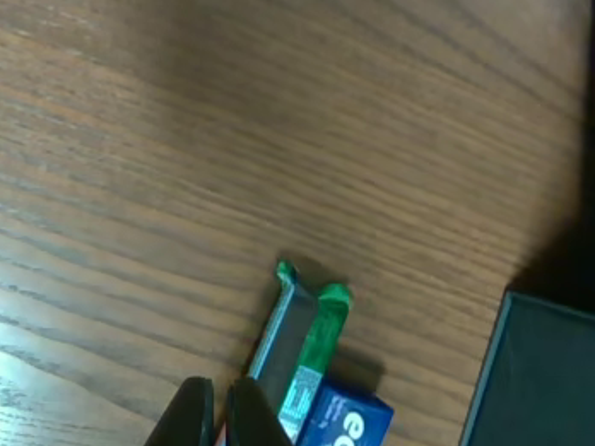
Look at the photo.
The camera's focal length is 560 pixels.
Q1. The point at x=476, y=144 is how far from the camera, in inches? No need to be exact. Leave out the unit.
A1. 11

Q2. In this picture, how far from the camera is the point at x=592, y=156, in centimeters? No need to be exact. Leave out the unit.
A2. 30

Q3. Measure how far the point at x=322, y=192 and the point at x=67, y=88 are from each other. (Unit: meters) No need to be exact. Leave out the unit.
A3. 0.12

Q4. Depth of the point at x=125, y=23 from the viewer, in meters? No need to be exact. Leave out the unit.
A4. 0.21

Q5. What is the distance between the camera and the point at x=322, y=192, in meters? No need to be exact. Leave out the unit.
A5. 0.25

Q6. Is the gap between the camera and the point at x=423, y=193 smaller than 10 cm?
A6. No

